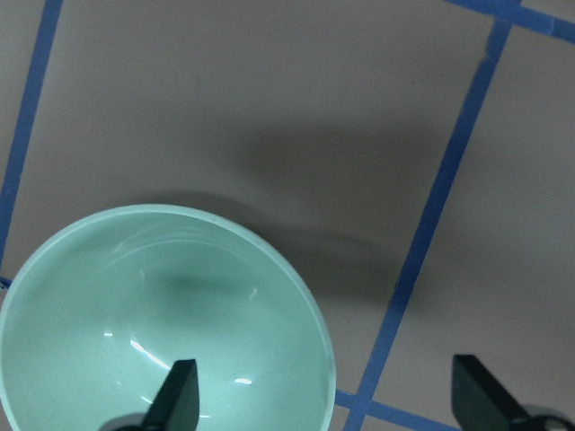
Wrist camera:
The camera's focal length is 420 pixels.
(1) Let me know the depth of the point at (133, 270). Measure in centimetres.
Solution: 22.5 cm.
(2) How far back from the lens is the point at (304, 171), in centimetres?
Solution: 22.8 cm.
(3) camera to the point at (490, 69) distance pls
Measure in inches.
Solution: 8.5 in.
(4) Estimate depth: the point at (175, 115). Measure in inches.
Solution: 9.0 in.
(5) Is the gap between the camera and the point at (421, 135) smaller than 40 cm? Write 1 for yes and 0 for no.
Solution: 1
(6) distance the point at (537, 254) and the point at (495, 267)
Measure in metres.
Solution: 0.023 m.
